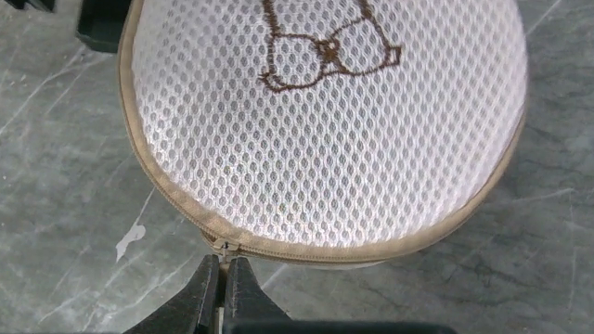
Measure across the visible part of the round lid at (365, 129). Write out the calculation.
Actual span ≈ 14.7 cm
Edge pixels: (128, 129), (519, 129)
Apparent span = 519 - 128 = 391 px
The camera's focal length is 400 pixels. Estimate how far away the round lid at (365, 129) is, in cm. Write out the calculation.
Distance = focal length × actual span / apparent span = 400 × 14.7 / 391 = 15.0 cm
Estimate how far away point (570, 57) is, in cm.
24.8
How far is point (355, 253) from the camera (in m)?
0.147
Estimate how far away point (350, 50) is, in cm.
15.1
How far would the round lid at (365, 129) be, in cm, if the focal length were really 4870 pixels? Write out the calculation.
Distance = focal length × actual span / apparent span = 4870 × 14.7 / 391 = 183.1 cm
